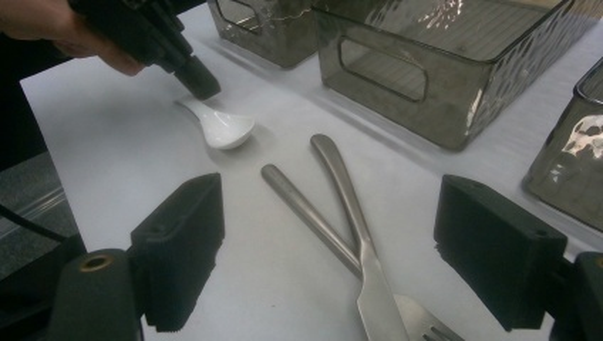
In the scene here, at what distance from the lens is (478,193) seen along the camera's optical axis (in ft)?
0.275

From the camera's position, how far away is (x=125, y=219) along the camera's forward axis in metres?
0.236

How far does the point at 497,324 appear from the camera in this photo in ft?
0.515

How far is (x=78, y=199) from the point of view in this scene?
256mm

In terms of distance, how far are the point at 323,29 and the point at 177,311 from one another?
0.800 ft

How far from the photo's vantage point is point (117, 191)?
0.256 m

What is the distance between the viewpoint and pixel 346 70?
26.7 centimetres

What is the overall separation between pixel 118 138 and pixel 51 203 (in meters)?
1.153

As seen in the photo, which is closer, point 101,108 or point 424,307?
point 424,307

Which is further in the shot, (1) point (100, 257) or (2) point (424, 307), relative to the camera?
(2) point (424, 307)

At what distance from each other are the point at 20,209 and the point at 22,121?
33.3 centimetres

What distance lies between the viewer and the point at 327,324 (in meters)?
0.168

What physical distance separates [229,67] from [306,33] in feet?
0.323

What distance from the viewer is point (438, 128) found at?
8.86 inches

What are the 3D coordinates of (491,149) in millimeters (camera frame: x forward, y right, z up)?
(229, 142, 15)

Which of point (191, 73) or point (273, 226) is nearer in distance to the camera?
point (273, 226)

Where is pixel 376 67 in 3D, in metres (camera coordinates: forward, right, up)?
(0.299, 0.073, 0.100)

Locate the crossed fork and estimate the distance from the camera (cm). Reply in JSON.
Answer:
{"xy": [418, 323], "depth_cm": 15.8}
